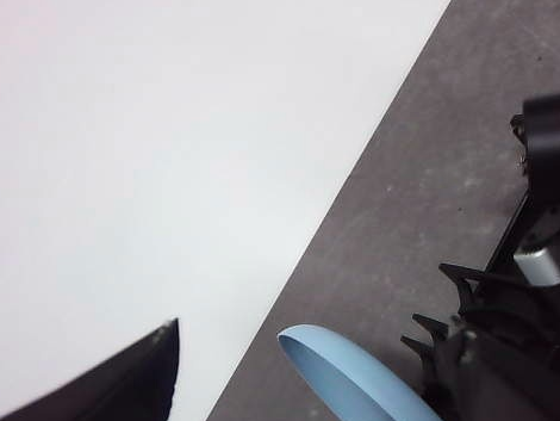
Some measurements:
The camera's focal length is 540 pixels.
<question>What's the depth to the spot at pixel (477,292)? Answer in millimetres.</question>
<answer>About 495 mm.</answer>
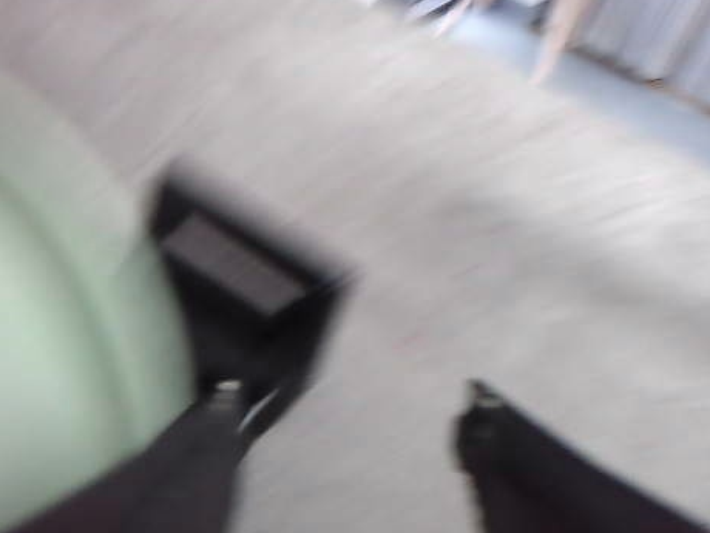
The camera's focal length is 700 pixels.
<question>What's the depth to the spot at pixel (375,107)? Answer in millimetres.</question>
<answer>About 641 mm.</answer>
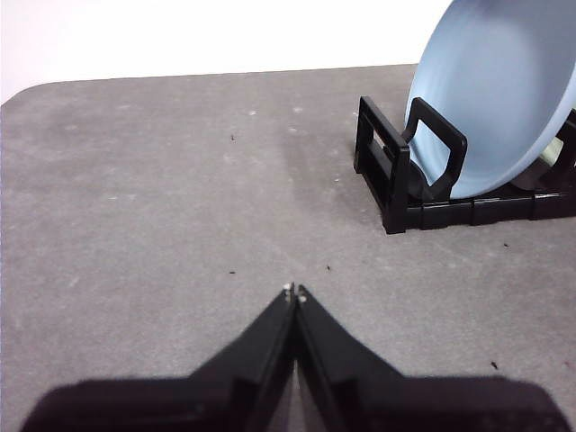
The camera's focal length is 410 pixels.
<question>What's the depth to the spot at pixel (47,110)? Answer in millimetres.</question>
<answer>About 580 mm.</answer>
